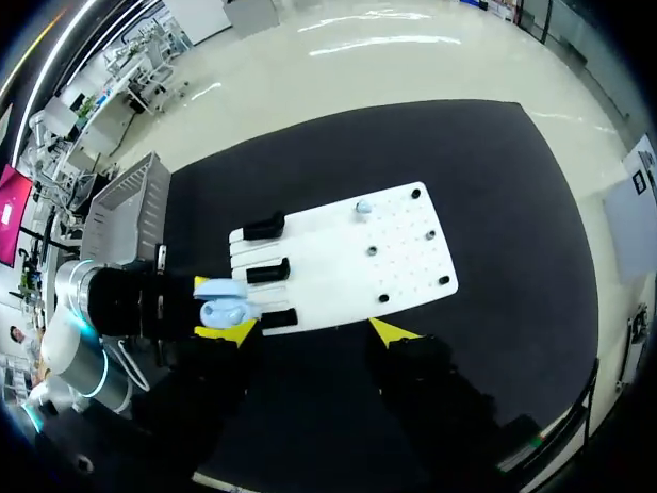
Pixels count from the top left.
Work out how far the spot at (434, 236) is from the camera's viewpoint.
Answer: 272 mm
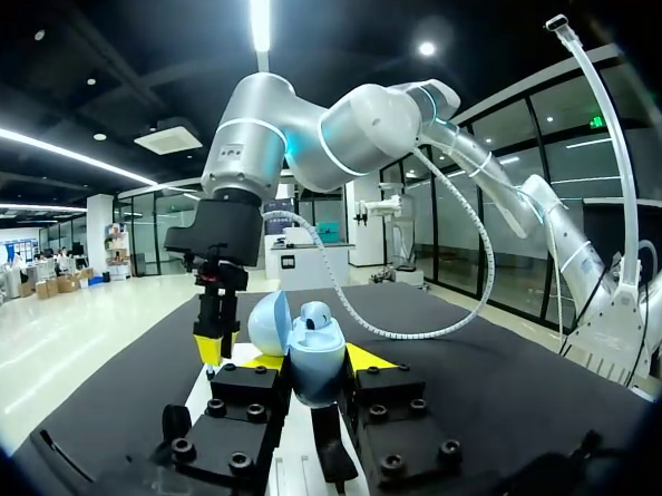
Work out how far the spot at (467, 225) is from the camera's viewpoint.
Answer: 2672 mm
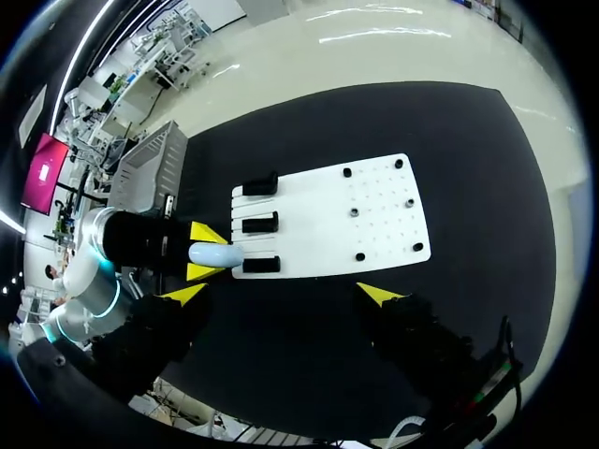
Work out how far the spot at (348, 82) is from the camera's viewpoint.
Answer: 1257 mm
